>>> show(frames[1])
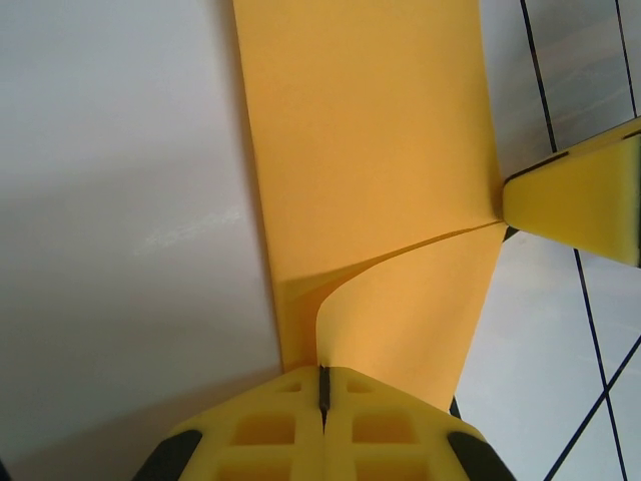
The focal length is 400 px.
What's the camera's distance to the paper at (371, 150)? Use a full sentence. The estimated depth of the paper at (371, 150) from the camera is 10.8 cm.
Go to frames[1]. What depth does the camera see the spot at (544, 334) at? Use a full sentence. The z-distance from the camera to the spot at (544, 334) is 15.8 cm.
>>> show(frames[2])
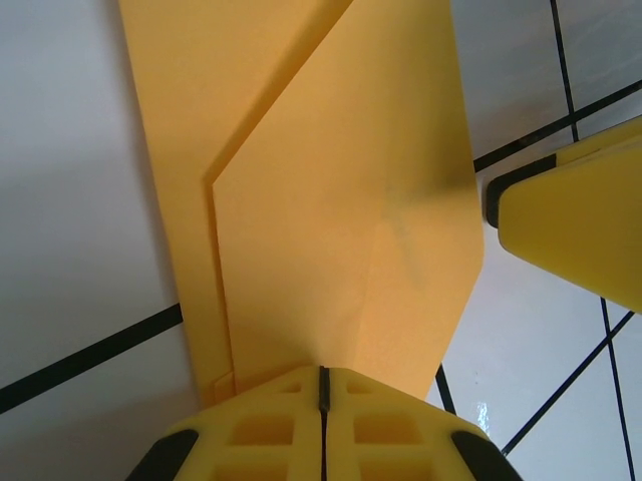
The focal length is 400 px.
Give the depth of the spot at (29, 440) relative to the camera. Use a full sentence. Seen from the camera, the spot at (29, 440) lies at a depth of 6.9 cm.
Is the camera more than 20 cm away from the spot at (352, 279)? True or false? false
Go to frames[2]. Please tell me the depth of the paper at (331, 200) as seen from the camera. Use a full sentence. The distance between the lens and the paper at (331, 200) is 9.6 cm.
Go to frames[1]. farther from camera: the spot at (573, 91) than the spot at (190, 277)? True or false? true
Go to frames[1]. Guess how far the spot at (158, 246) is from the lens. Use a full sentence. The distance between the lens and the spot at (158, 246) is 7.7 cm.
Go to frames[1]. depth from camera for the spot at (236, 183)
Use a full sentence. From the lens, the spot at (236, 183) is about 8.6 cm away.
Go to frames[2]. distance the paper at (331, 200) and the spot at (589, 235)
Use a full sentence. A straight line from the paper at (331, 200) to the spot at (589, 235) would be 5.3 cm long.
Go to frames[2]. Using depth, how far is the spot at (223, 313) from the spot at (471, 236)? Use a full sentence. From the spot at (223, 313) to the spot at (471, 236) it is 8.2 cm.
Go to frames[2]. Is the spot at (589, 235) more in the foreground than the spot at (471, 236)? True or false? true
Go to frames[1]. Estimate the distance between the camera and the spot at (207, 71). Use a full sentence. The spot at (207, 71) has a depth from the camera of 8.3 cm.
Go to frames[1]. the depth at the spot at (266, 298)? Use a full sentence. The spot at (266, 298) has a depth from the camera of 9.0 cm.
